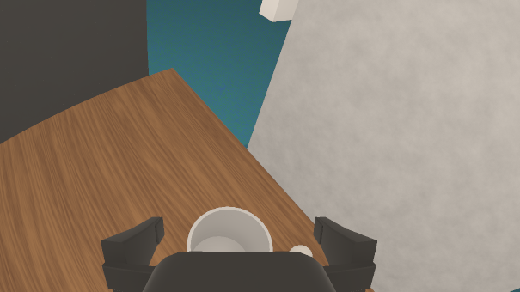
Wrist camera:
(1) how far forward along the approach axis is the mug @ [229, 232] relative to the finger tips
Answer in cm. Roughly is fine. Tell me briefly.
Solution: It's 12 centimetres.
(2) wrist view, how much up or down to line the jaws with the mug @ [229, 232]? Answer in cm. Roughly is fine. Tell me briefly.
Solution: Target offset 6 centimetres down.
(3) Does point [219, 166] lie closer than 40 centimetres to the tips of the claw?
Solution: Yes.
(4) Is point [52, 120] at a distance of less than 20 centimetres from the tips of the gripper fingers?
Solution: No.
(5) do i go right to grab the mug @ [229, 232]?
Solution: No.
